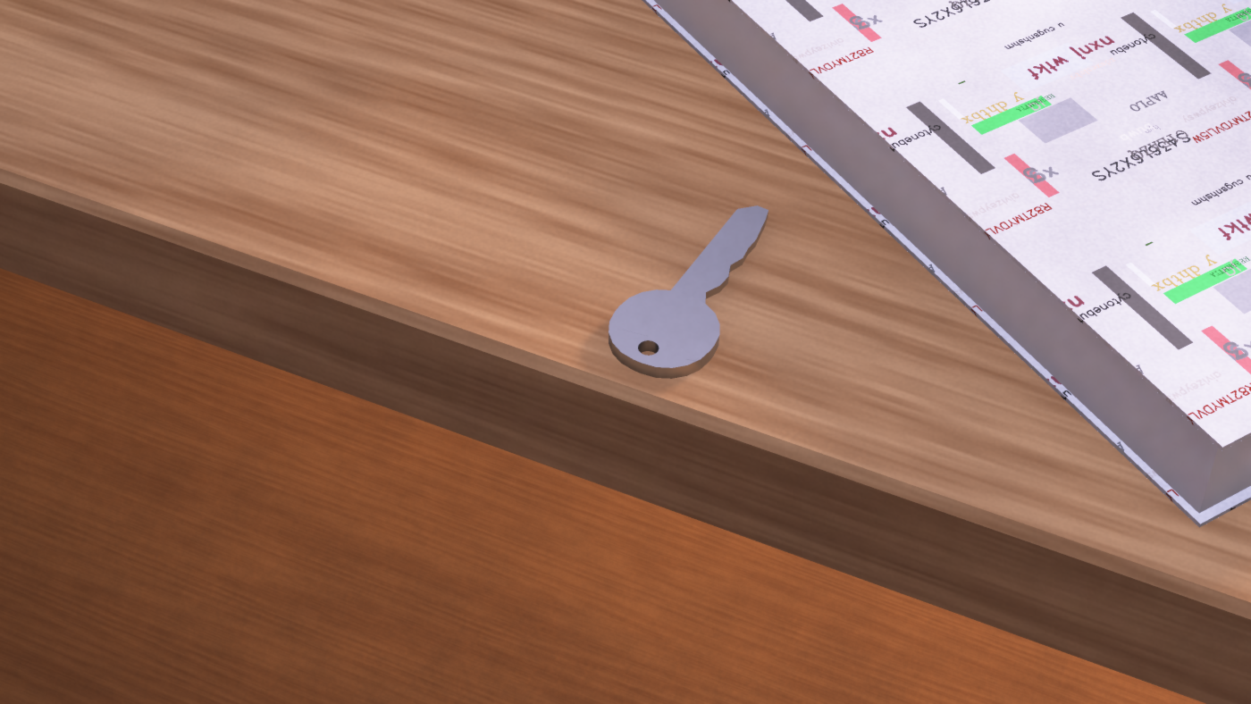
<question>Check if the surface at [946, 620] is closer to camera than the key at [684, 306]. Answer yes or no.</question>
<answer>No.</answer>
<question>Distance of the surface at [368, 63] from the lens? Answer in centimetres. A rough figure will do. Just the number.</question>
<answer>53</answer>
<question>What's the depth to the surface at [683, 372]? Answer in centimetres. A rough figure will do. Just the number.</question>
<answer>46</answer>
